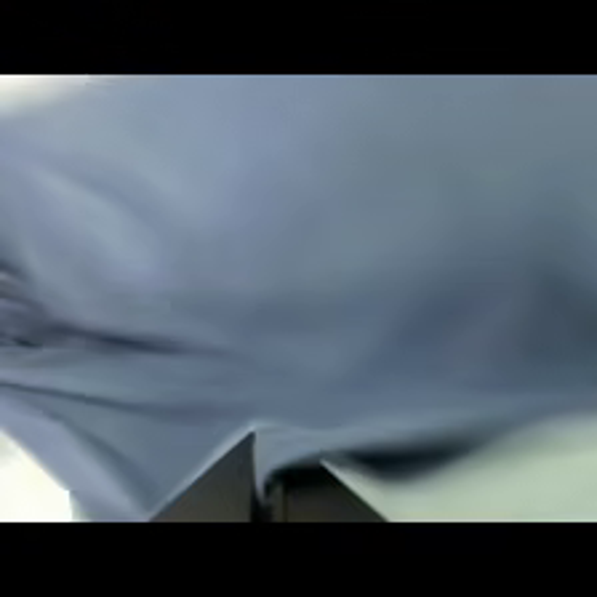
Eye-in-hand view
Query: What depth does the camera see point (337, 494) at? Reply in plain English.
Result: Seen from the camera, point (337, 494) lies at a depth of 0.14 metres.
Query: What distance is point (249, 478) from the camera at? Reply in plain English.
Result: The z-distance from the camera to point (249, 478) is 0.15 metres.
Query: please estimate depth for point (222, 483)
Reply in plain English.
Result: The camera depth at point (222, 483) is 0.15 metres.
